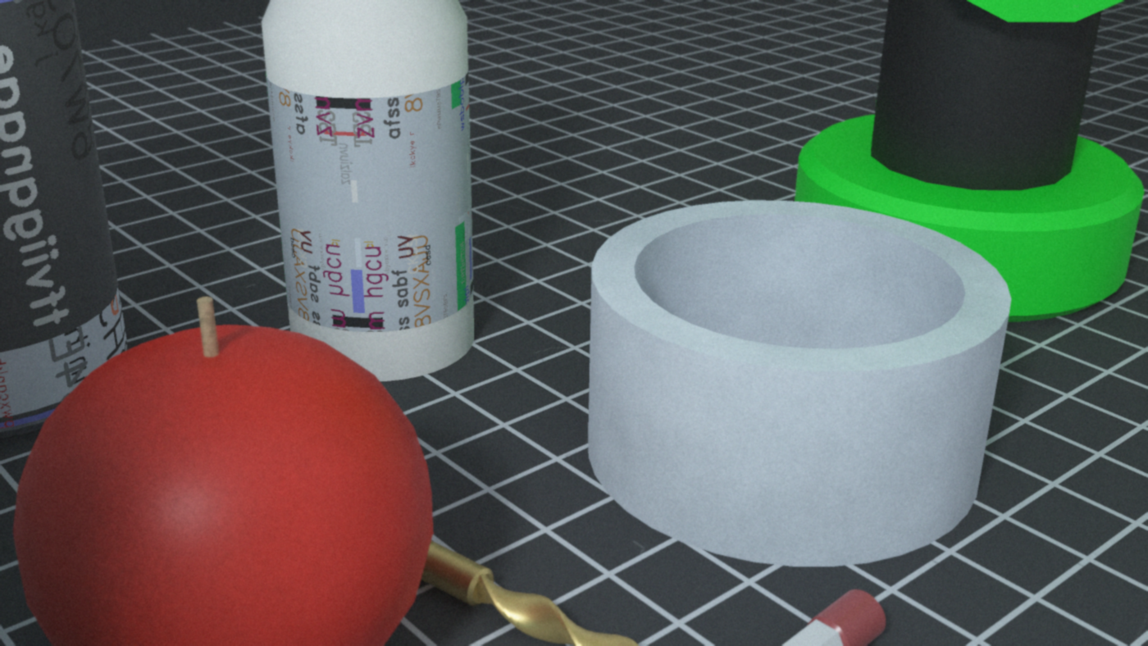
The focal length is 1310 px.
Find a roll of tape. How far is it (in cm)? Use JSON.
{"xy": [792, 413], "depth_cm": 26.7}
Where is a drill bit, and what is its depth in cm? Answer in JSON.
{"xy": [507, 602], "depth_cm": 26.1}
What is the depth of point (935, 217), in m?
0.381
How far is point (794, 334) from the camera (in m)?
0.353
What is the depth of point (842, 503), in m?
0.276
